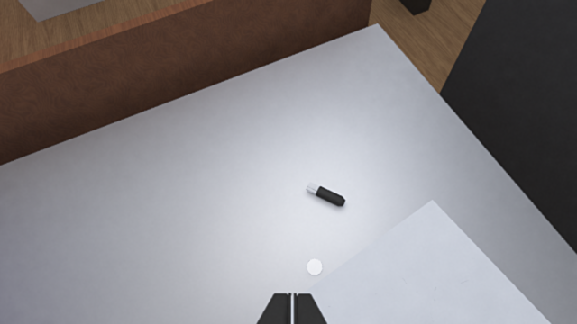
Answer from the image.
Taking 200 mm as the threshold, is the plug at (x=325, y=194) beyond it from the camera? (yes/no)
Yes
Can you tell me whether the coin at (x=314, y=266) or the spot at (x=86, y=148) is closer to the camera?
The coin at (x=314, y=266)
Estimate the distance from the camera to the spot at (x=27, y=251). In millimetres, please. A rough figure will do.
447 mm
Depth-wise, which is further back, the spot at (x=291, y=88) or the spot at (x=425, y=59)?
The spot at (x=425, y=59)
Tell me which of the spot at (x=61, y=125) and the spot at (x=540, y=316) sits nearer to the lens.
The spot at (x=540, y=316)
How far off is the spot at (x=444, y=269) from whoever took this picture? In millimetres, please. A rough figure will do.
393 mm
